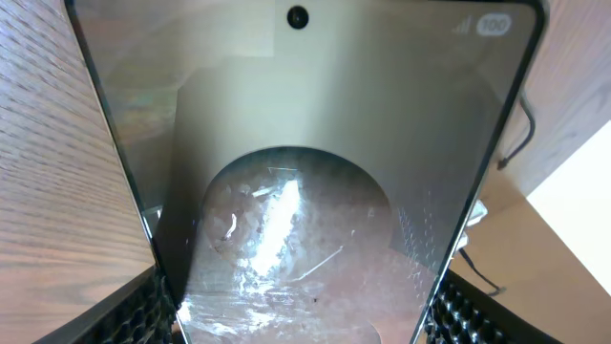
Right now, the phone seen at (305, 143) is 0.05 meters from the gripper tips.
